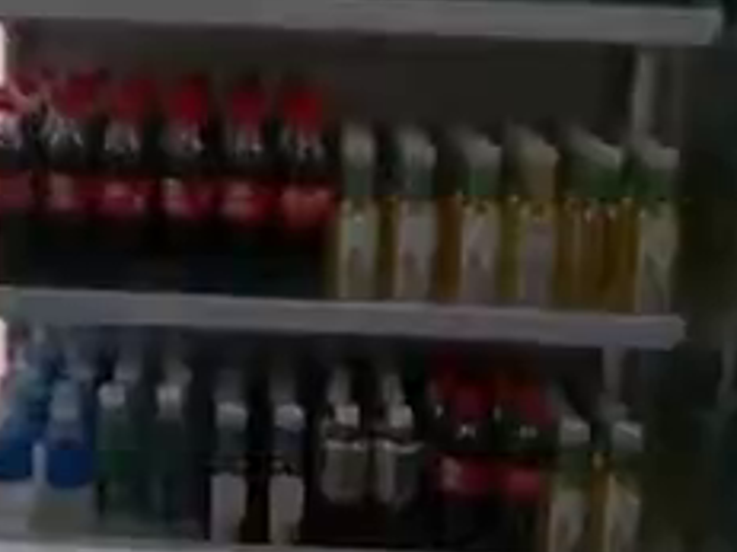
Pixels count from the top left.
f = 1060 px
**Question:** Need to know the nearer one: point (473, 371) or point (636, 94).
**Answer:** point (473, 371)

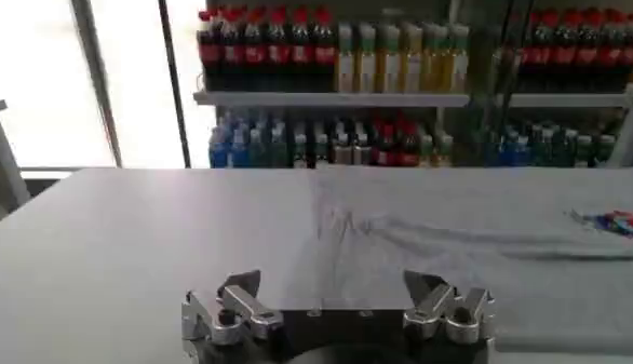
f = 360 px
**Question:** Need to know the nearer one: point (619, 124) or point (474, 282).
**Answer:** point (474, 282)

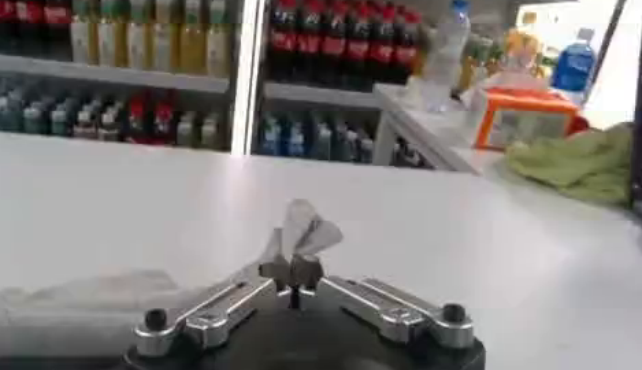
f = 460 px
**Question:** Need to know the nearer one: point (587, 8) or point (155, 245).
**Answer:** point (155, 245)

